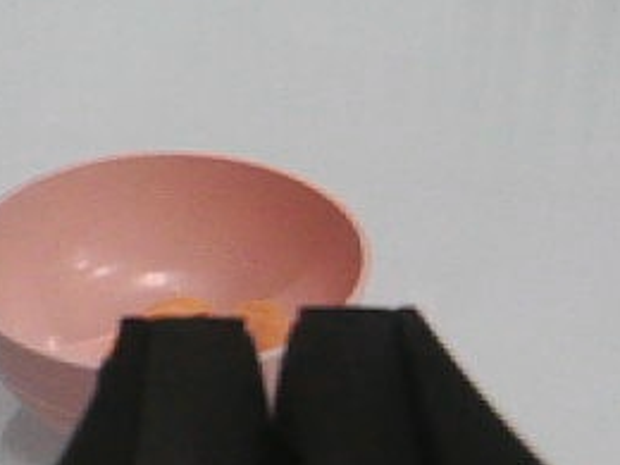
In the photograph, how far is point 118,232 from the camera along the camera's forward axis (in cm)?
45.1

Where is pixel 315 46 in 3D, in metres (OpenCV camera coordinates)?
(0.004, -0.113, 0.708)

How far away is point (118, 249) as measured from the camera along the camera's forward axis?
0.451 m

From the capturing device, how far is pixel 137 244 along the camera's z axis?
452mm

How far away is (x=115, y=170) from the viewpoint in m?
0.448

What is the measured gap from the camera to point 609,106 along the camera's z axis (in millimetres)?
656

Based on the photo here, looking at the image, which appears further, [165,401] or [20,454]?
[20,454]

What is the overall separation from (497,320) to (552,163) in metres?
0.147

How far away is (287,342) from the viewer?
11.3 centimetres

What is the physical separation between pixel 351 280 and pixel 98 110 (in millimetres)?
249

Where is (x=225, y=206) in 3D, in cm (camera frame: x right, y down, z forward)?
(-3.3, -1.0, 45.4)

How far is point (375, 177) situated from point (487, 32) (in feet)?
0.720

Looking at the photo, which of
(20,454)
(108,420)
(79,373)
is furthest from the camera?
(20,454)

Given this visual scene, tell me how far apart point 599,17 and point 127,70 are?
32.2 cm

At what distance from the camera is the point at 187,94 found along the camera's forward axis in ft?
2.086

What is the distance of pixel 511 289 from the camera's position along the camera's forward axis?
1.611 feet

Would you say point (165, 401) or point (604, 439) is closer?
point (165, 401)
